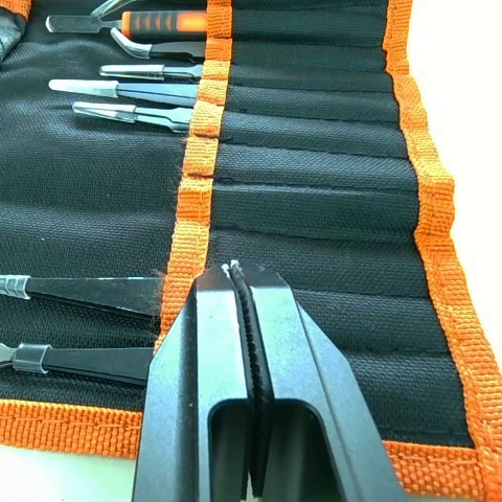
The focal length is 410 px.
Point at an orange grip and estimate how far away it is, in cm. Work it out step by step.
Position in the image: (172, 25)
Edges: (121, 25), (206, 25)
Size in the image = 206 - 121 = 85 px
Actual size ~ 3.5 cm
Distance from the camera = focal length * actual size / size in the image = 410 * 3.5 / 85 = 16.9 cm
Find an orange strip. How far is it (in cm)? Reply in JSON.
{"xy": [501, 459], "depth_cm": 8.3}
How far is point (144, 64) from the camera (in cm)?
16.1
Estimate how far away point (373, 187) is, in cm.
11.6
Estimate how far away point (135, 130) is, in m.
0.140
